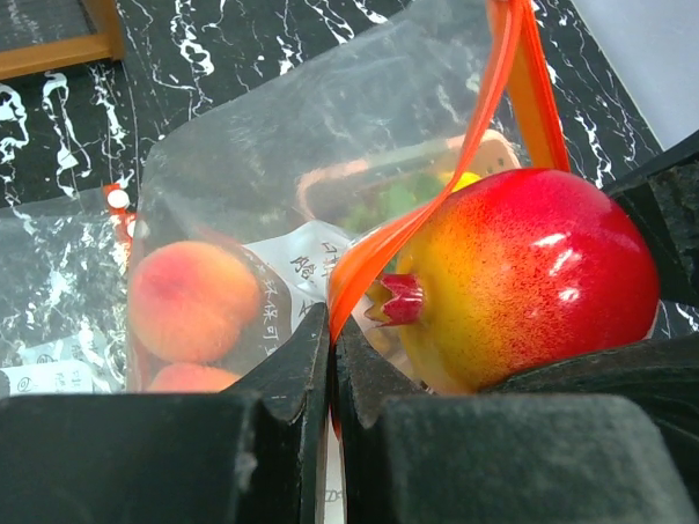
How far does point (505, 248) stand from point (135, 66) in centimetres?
41.9

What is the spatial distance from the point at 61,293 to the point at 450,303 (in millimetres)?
328

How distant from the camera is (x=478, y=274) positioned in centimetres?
12.0

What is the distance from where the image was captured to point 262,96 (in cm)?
44.2

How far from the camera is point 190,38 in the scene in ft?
1.439

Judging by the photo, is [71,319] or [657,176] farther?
[71,319]

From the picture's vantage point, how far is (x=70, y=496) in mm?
28

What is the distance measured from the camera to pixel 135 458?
0.098 feet

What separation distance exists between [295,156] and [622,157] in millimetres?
431

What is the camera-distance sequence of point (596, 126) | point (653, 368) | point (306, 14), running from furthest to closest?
point (596, 126) → point (306, 14) → point (653, 368)

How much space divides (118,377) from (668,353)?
1.128ft

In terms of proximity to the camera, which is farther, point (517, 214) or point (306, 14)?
point (306, 14)

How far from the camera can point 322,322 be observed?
0.125 meters

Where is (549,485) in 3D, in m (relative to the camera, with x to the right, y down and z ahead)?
(0.013, 0.015, 0.030)

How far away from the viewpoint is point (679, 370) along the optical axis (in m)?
0.090

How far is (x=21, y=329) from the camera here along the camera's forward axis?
32.4 cm

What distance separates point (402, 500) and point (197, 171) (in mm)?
404

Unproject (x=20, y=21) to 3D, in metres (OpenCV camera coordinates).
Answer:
(-0.292, -0.214, 0.389)

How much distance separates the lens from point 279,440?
4.3cm

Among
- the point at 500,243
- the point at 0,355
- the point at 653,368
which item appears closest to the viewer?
the point at 653,368

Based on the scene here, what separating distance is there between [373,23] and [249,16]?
0.142m

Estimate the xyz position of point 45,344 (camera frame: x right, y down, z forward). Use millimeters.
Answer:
(-224, 61, 326)

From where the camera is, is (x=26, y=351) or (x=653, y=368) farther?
(x=26, y=351)
